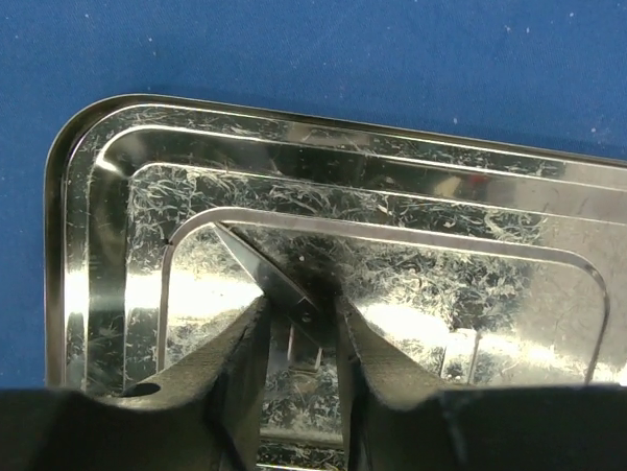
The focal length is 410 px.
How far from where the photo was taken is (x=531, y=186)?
0.139 meters

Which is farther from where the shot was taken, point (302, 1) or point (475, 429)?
point (302, 1)

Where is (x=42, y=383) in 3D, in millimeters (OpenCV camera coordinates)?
(-105, 57, 159)

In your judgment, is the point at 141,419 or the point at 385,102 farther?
the point at 385,102

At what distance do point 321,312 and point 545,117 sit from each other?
103mm

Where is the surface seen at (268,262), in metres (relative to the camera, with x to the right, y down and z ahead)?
(-0.016, 0.010, 0.147)

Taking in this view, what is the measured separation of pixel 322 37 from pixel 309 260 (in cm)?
7.5

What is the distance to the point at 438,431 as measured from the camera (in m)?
0.035

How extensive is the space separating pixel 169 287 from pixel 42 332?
5.3cm

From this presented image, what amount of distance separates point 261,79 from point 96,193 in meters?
0.070

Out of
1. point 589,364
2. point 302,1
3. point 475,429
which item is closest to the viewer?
point 475,429

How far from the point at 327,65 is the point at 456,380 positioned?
4.93 inches

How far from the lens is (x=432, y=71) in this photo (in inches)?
5.22

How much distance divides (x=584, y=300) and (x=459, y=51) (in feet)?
0.333

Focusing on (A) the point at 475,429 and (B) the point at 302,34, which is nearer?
(A) the point at 475,429

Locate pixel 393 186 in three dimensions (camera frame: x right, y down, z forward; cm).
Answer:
(2.8, -1.7, 14.0)

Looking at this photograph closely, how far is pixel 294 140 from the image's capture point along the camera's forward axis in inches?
5.41

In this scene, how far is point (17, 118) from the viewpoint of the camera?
0.455 ft

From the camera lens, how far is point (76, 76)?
13.5 cm

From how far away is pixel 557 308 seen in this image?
0.149 m

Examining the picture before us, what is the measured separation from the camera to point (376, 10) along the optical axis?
0.129m

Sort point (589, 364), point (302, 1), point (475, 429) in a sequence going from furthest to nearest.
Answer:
point (589, 364) > point (302, 1) > point (475, 429)

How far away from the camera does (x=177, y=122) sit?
13.7 centimetres
